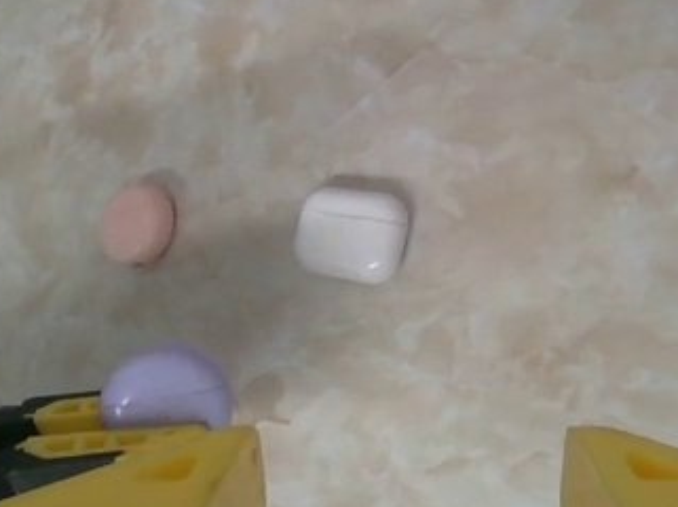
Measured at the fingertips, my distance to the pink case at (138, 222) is 0.419 m.
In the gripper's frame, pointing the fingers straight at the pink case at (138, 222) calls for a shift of 0.156 m to the left and 0.174 m down.
